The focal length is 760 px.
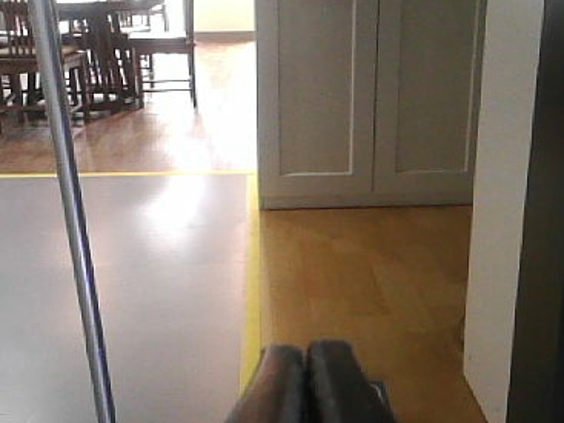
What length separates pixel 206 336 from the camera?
2272 millimetres

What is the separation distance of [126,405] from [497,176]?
42.20 inches

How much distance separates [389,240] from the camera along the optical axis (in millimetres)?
2979

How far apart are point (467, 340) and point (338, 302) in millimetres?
583

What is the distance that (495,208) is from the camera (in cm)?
171.2

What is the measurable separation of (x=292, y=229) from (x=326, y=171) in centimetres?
40.1

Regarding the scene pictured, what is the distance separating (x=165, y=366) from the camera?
2114 millimetres

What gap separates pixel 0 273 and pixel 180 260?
633 mm

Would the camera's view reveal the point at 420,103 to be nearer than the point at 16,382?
No

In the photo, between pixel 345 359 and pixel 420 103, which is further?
pixel 420 103

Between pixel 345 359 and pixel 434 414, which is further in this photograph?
pixel 434 414

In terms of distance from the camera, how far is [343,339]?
221.6 centimetres

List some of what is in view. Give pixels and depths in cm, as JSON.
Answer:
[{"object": "pole", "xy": [74, 253], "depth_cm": 100.5}]

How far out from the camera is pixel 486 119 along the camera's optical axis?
5.707 ft

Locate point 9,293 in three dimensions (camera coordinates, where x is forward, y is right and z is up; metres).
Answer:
(2.595, -0.914, -0.274)

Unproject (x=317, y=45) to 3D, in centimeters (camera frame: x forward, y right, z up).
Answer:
(320.4, 14.9, 70.3)

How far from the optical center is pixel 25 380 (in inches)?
81.00

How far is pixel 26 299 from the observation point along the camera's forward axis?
8.364ft
